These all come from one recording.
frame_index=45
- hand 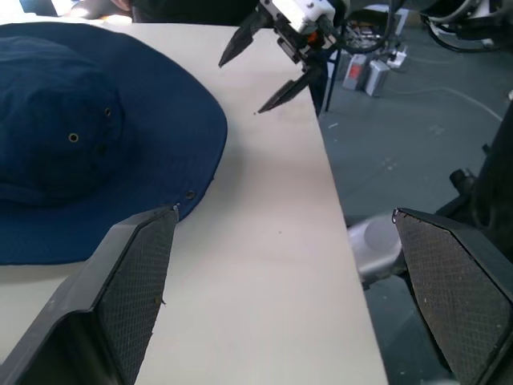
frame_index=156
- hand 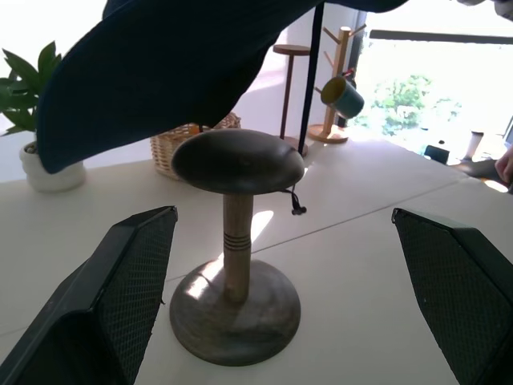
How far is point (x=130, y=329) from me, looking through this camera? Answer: 2.7 inches
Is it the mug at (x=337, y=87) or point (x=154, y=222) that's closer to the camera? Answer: point (x=154, y=222)
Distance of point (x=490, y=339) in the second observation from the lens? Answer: 2.4 inches
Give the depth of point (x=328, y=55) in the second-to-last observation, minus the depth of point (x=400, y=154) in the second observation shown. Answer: -18.1 inches
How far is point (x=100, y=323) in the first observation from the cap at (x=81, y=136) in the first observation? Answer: 10.5 inches
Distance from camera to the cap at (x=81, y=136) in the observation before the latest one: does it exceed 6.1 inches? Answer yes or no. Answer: yes
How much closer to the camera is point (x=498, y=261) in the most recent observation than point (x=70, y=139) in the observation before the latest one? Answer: 8.2 inches
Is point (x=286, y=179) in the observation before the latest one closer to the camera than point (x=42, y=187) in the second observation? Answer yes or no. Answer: yes
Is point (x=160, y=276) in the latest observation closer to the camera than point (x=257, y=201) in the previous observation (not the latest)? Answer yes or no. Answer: yes
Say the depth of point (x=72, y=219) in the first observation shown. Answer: 11.2 inches
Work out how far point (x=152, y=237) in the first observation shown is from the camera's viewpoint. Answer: 3.2 inches
